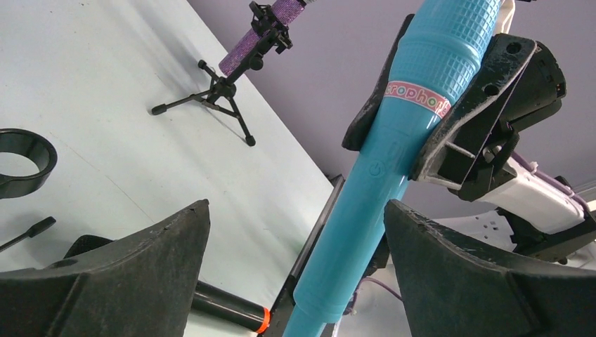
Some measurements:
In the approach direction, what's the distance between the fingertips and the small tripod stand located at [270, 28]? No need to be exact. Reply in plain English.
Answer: The gripper's remaining advance to be level with the small tripod stand located at [270, 28] is 40 centimetres.
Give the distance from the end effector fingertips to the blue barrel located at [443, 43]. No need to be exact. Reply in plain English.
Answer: From the fingertips, the distance to the blue barrel located at [443, 43] comes to 11 centimetres.
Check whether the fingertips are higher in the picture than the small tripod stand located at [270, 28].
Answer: No.
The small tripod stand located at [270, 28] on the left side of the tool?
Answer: Yes
